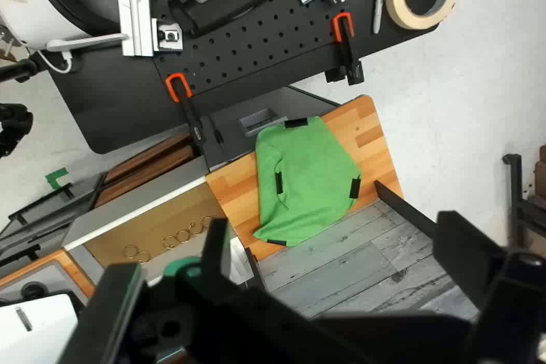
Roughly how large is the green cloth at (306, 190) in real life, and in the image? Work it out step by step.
Actual size ≈ 27.1 cm
Endpoints: (306, 238), (308, 119)
Size in pixels = √((308 - 306)² + (238 - 119)²) = 119 px
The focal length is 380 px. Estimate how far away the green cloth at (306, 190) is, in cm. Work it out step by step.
Distance = focal length · actual size / size in pixels = 380 · 27.1 / 119 = 86.5 cm
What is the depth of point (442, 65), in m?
1.439
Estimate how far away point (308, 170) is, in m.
0.822
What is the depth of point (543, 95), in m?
1.589
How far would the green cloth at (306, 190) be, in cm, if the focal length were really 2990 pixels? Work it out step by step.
Distance = focal length · actual size / size in pixels = 2990 · 27.1 / 119 = 680.9 cm
